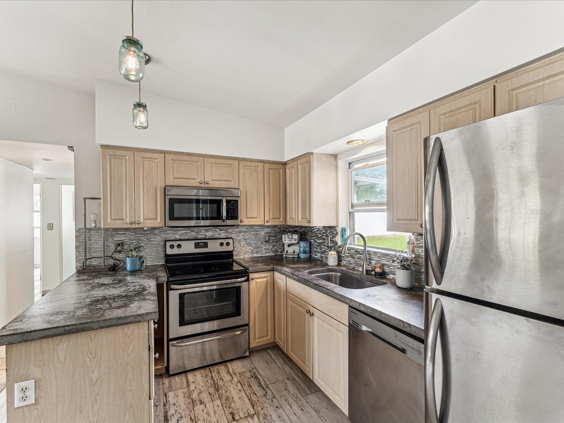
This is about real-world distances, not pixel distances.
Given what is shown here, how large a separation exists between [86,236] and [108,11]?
199 cm

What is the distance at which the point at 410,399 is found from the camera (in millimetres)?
1326

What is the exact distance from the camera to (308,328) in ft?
7.43

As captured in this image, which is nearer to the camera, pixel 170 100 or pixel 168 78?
pixel 168 78

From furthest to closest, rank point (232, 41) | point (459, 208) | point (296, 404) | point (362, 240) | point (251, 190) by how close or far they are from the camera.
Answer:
point (251, 190) > point (362, 240) > point (296, 404) > point (232, 41) > point (459, 208)

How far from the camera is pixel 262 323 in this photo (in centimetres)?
282

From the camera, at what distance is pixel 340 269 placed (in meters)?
2.60

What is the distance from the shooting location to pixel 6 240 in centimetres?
255

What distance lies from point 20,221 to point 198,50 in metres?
2.45

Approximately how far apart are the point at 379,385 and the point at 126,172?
2.67m

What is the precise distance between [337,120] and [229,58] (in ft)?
3.31

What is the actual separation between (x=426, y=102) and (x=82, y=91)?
314cm

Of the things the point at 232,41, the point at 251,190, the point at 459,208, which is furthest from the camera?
the point at 251,190

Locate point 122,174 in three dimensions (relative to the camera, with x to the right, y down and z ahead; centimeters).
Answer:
(-152, -35, 256)

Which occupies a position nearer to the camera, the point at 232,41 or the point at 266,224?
the point at 232,41

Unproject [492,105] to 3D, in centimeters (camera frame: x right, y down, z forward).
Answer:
(98, -49, 125)

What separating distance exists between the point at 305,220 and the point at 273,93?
1.31m

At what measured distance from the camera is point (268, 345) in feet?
9.47

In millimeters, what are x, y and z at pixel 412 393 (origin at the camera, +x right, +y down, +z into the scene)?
(639, 892, 1312)

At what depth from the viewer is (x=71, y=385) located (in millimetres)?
1311

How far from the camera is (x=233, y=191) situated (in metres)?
2.98

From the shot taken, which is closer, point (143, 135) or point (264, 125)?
point (143, 135)

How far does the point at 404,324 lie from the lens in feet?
4.37
